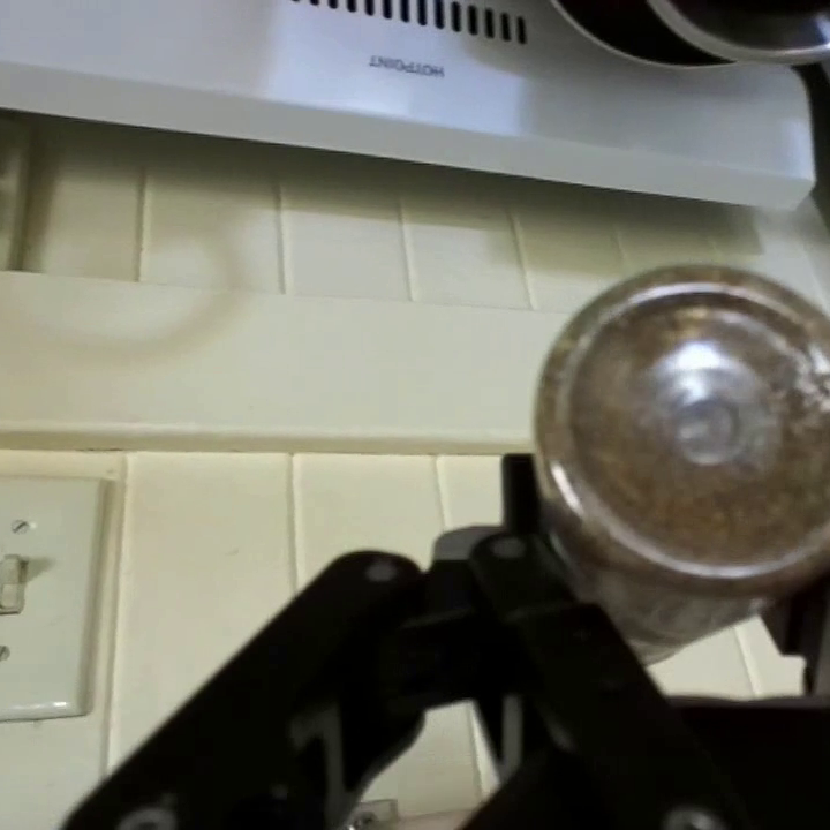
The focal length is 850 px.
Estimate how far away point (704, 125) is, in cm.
56.8
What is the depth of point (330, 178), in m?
0.586
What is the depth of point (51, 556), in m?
0.400
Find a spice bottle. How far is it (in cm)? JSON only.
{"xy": [714, 427], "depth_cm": 11.5}
